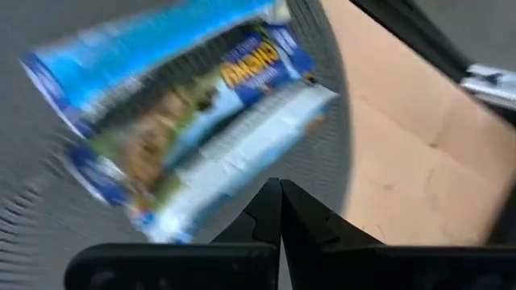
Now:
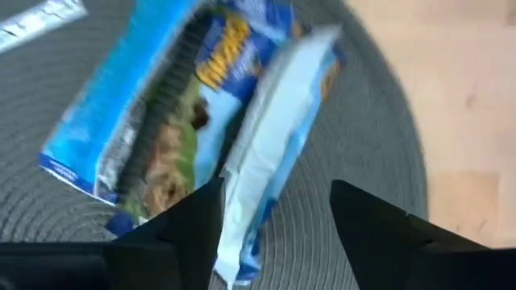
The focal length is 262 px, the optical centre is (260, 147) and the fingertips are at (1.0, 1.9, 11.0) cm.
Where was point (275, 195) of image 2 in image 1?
[232, 191]
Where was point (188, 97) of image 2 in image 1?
[204, 81]
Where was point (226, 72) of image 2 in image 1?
[244, 79]
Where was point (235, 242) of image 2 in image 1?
[178, 216]
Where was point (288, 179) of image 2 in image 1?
[248, 183]
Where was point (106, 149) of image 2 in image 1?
[112, 85]
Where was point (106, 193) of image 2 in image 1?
[82, 123]
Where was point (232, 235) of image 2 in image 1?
[179, 209]
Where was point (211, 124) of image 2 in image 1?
[213, 112]
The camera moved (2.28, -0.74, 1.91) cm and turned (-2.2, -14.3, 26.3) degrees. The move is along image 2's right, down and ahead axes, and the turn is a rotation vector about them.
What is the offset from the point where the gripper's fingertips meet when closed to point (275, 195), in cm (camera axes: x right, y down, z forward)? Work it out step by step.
Same point in image 1: (232, 191)
Lens distortion: small
With the camera's turn undone = (232, 191) rotated by (2.2, 14.3, -26.3) degrees = (316, 175)
Parallax in x = 316 − 275 = 41 px
Pixels from centre = 316 − 260 = 56 px
Depth = (focal length × move right − pixels from centre × move ahead) / parallax = (262 × 2.28 − 56 × 1.91) / 41 = (597.36 − 106.96) / 41 = 490.4 / 41 = 12.0 cm
Right of the camera = (x − centre x) × depth / focal length = (275 − 260) × 12.0 / 262 = 0.7 cm
Down from the camera = (y − centre y) × depth / focal length = (195 − 147) × 12.0 / 262 = 2.2 cm
From the fingertips = (right, down, depth) − fingertips = (0.7, 2.2, 12.0) − (1.0, 1.9, 11.0) = (-0.3, 0.3, 1.0) cm
If I closed now, would that point be between the fingertips? maybe
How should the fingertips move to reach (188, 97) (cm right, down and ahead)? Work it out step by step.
Same point in image 1: (204, 81)
Lens distortion: small
With the camera's turn undone = (204, 81) rotated by (2.2, 14.3, -26.3) degrees = (243, 89)
Parallax in x = 243 − 188 = 55 px
Pixels from centre = 243 − 260 = -17 px
Depth = (focal length × move right − pixels from centre × move ahead) / parallax = (262 × 2.28 − (-17) × 1.91) / 55 = (597.36 − (-32.47)) / 55 = 629.83 / 55 = 11.5 cm
Right of the camera = (x − centre x) × depth / focal length = (188 − 260) × 11.5 / 262 = -3.2 cm
Down from the camera = (y − centre y) × depth / focal length = (97 − 147) × 11.5 / 262 = -2.2 cm
From the fingertips = (right, down, depth) − fingertips = (-3.2, -2.2, 11.5) − (1.0, 1.9, 11.0) = (-4.2, -4.1, 0.5) cm
If I closed now, would that point be between the fingertips? no
